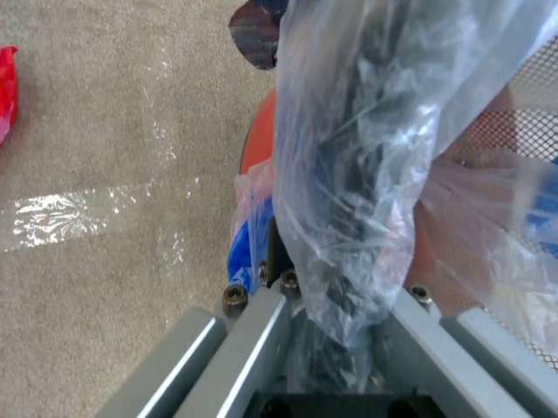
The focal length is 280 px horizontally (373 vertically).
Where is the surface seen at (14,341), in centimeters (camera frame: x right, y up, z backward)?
(-30.0, -11.5, -32.1)

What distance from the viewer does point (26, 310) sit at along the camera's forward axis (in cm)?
32.4

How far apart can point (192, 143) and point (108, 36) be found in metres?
0.138

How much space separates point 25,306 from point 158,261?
146 mm

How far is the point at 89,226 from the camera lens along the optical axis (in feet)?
1.128

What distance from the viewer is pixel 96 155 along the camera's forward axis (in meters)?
0.346

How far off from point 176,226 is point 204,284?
0.234 ft

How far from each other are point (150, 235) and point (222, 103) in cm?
16.5

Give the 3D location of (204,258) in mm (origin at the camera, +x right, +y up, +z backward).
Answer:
(-102, -52, -390)

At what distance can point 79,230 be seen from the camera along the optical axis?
0.341 meters

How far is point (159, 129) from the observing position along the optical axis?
370mm

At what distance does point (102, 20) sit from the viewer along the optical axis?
347 millimetres

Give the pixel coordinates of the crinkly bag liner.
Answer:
(348, 175)

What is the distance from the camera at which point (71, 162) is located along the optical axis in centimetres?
33.8

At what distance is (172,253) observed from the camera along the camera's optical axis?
37.7cm
